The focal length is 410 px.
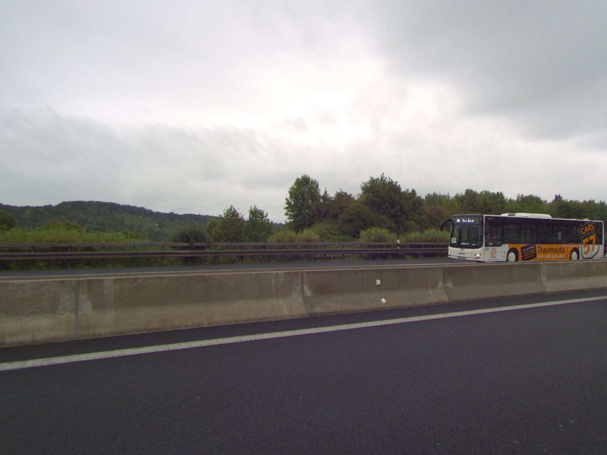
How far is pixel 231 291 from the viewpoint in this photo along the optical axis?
277 inches

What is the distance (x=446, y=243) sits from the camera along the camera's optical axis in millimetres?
30693

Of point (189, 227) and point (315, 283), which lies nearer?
point (315, 283)

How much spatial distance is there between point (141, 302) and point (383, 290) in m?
4.51

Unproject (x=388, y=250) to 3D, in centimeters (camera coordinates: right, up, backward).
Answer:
(599, -160, -2847)

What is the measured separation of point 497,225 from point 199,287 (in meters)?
19.5

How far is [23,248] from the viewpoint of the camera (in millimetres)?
20368

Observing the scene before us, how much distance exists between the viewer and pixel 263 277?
7.27 m

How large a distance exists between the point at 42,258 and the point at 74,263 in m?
2.45

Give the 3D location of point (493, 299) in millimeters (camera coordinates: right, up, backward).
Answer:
(4324, -1566, -8929)

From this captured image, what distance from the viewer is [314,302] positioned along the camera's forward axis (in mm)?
7507

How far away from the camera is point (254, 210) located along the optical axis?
51647 mm

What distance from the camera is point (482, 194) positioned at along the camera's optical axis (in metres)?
70.6

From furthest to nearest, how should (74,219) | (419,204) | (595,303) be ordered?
(74,219), (419,204), (595,303)

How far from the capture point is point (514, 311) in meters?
7.66

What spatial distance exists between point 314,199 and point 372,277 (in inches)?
2123

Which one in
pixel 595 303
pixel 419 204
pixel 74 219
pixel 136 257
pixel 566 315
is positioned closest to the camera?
pixel 566 315

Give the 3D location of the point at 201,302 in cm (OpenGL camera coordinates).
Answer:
(-163, -115, -677)

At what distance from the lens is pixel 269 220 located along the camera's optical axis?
5145 centimetres

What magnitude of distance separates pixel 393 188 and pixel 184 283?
2159 inches

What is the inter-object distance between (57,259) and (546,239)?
26.6 m

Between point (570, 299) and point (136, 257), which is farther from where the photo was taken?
point (136, 257)

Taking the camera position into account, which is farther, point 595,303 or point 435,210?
point 435,210
